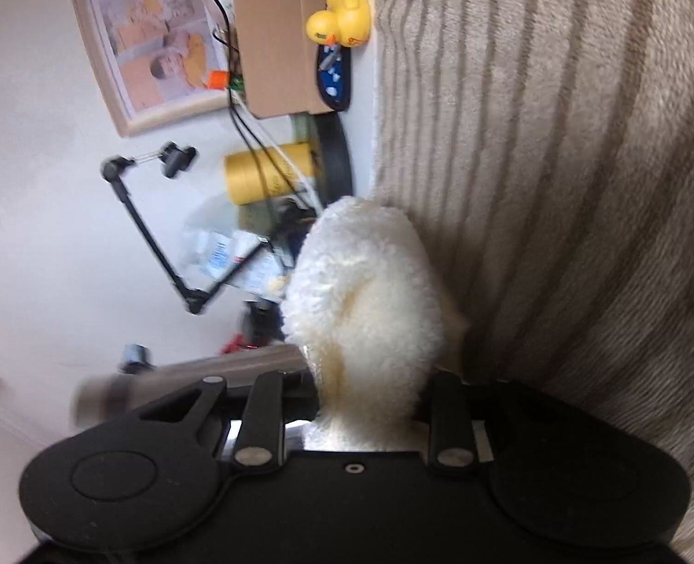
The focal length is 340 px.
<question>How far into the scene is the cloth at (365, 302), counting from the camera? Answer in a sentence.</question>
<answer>The distance between the lens and the cloth at (365, 302) is 9.7 cm.</answer>
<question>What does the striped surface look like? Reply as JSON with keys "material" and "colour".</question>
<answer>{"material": "soft ribbed fabric", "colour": "beige-brown"}</answer>
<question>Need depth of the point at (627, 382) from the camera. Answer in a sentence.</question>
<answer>The distance between the lens and the point at (627, 382) is 5.9 cm.</answer>
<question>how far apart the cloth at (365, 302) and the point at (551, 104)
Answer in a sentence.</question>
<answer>In the real scene, the cloth at (365, 302) and the point at (551, 104) are separated by 7.7 cm, point to point.</answer>
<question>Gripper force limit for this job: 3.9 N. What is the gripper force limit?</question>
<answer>3.9 N.</answer>
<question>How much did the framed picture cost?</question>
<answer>Can't tell from the photo.</answer>
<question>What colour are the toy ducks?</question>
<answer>Yellow.</answer>
